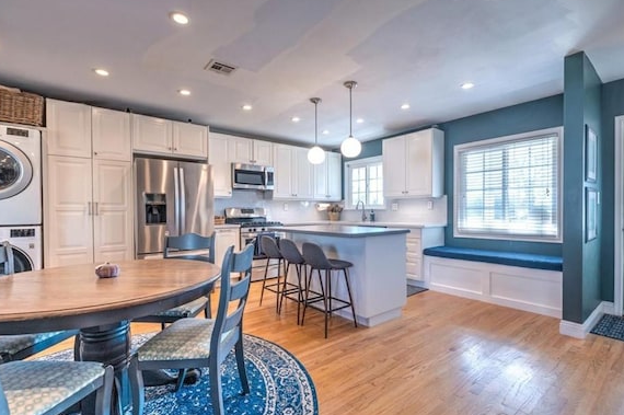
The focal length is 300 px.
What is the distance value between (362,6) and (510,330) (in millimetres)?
3024

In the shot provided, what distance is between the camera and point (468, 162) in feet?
14.2

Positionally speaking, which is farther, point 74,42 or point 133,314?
point 74,42

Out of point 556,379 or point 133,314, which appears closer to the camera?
point 133,314

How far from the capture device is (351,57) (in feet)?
8.64

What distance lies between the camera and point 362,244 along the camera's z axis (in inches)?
113

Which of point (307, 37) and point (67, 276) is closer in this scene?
point (67, 276)

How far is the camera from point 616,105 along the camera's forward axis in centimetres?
307

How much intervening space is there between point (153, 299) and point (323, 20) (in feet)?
6.61

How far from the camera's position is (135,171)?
3.72 m

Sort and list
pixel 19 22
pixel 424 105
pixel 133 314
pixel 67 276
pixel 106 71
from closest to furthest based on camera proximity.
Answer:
pixel 133 314, pixel 67 276, pixel 19 22, pixel 106 71, pixel 424 105

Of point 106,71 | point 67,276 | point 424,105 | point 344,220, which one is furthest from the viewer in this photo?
point 344,220

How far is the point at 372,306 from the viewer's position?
288 cm

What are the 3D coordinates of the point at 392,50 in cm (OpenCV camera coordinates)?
(67, -130, 253)

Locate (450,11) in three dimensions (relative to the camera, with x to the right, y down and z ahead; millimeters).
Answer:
(933, -1312, 2036)

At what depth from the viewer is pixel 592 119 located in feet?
9.35

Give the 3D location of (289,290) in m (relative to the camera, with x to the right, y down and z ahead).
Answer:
(-0.28, 1.05, 3.78)

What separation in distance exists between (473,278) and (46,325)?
4.04 meters

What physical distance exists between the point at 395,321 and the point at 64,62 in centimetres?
388

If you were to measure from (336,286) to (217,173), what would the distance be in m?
2.64

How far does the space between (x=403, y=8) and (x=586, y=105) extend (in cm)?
201

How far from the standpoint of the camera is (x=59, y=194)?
3.33 m

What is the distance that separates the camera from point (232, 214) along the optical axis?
199 inches
